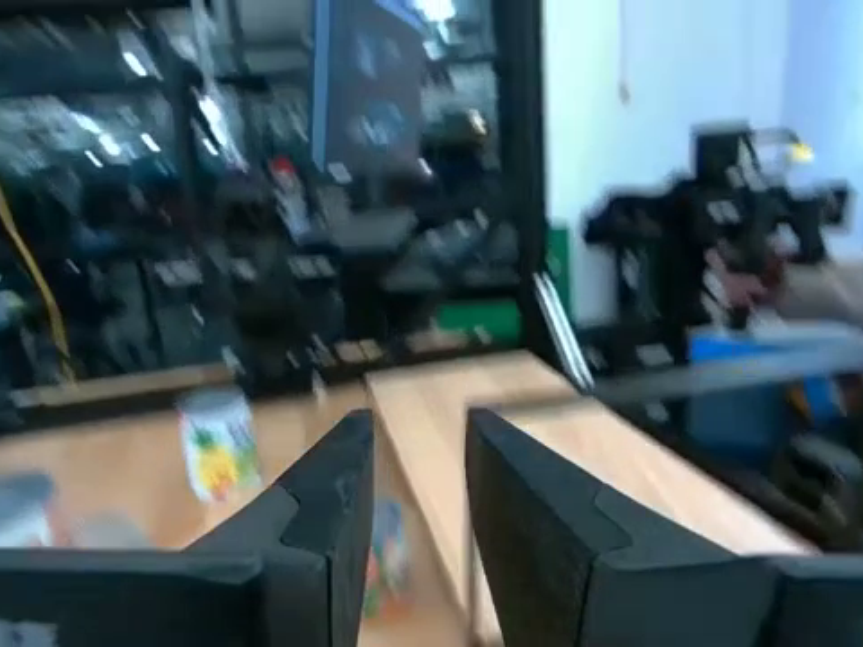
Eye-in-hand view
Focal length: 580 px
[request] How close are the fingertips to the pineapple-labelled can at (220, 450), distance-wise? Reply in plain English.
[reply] The Euclidean distance from the gripper fingertips to the pineapple-labelled can at (220, 450) is 44.2 cm.
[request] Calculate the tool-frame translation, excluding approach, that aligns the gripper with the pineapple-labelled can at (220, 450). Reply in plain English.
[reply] To center the pineapple-labelled can at (220, 450) on the tool axis, the gripper moves 13.9 cm left and 22.4 cm down.
